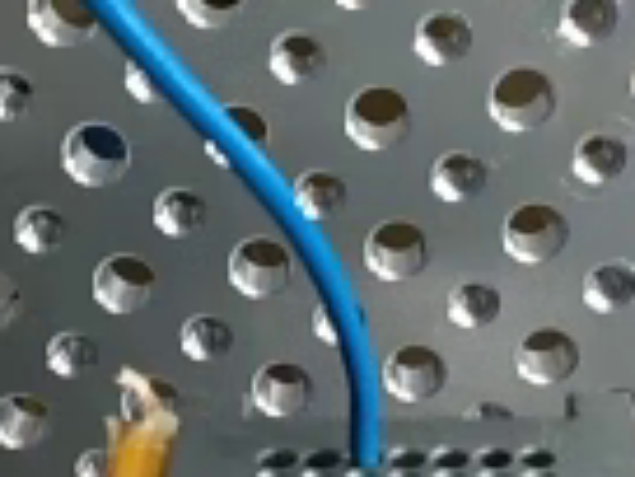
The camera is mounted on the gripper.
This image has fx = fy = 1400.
- Work out how far the spot at pixel [576, 198] is from the camera's viewpoint.
A: 10.7 centimetres
B: 20.0 centimetres
- B
- Which one is less deep in the scene, the spot at pixel [632, 7] or the spot at pixel [609, 437]?
A: the spot at pixel [609, 437]
B: the spot at pixel [632, 7]
- A
- Distance, the spot at pixel [576, 198] to the spot at pixel [25, 474]?
A: 9.4 centimetres
B: 30.3 centimetres
C: 54.4 centimetres
D: 16.9 centimetres
- A
- Please tell me the depth of the spot at pixel [25, 474] as seen from the camera.
A: 59.7 centimetres
B: 36.1 centimetres
C: 21.9 centimetres
- C
- how far apart the spot at pixel [249, 21] and the spot at pixel [632, 7]
A: 2.6 centimetres
B: 3.7 centimetres
C: 5.2 centimetres
D: 7.3 centimetres
- C
